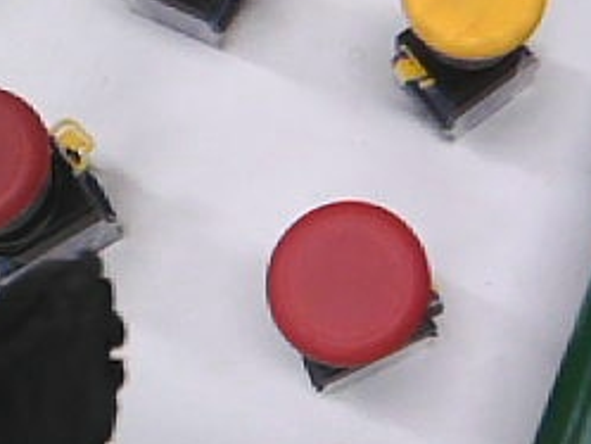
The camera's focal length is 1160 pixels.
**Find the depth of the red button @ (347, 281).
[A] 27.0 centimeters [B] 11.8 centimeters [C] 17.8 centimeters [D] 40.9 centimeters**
A

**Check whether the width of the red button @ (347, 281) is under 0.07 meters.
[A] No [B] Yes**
B

